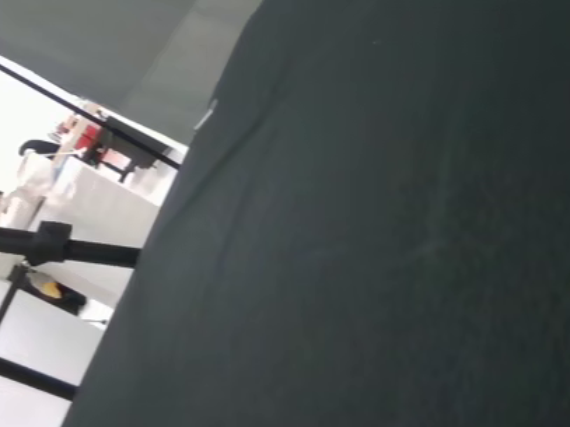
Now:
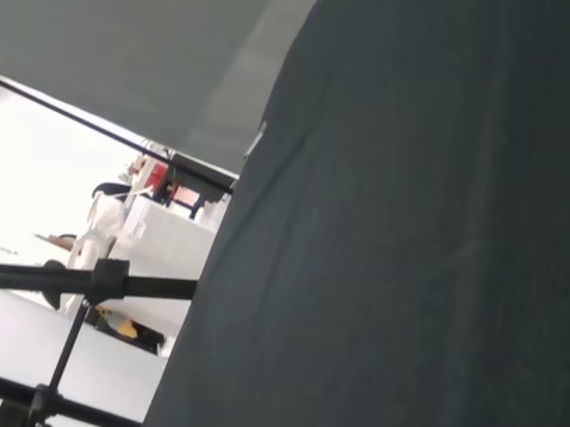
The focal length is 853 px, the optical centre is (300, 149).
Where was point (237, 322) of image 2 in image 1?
[185, 294]
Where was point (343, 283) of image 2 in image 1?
[301, 266]
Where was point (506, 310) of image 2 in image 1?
[461, 304]
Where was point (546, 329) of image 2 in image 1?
[499, 325]
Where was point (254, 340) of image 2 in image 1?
[204, 313]
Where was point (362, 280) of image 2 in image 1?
[319, 265]
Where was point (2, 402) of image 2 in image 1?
out of view
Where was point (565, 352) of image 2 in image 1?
[514, 345]
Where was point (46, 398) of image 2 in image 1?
out of view
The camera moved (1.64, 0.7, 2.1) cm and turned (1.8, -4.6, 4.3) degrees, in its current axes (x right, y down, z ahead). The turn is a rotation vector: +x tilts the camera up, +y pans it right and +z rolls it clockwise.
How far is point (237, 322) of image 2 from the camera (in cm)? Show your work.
Match in image 1: (185, 294)
Lens distortion: small
Without the rotation = (185, 294) rotated by (-1.8, 4.6, -4.3) degrees = (266, 326)
Parallax in x = 266 - 237 = 29 px
Pixels from centre = 266 - 300 = -34 px
Depth = (focal length · move right - pixels from centre · move ahead) / parallax = (853 · 1.64 - (-34) · 2.1) / 29 = (1398.92 - (-71.4)) / 29 = 1470.32 / 29 = 50.7 cm
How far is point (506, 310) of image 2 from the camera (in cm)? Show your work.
Match in image 1: (461, 304)
Lens distortion: small
Without the rotation = (461, 304) rotated by (-1.8, 4.6, -4.3) degrees = (547, 320)
Parallax in x = 547 - 506 = 41 px
Pixels from centre = 547 - 300 = 247 px
Depth = (focal length · move right - pixels from centre · move ahead) / parallax = (853 · 1.64 - 247 · 2.1) / 41 = (1398.92 - 518.7) / 41 = 880.22 / 41 = 21.5 cm
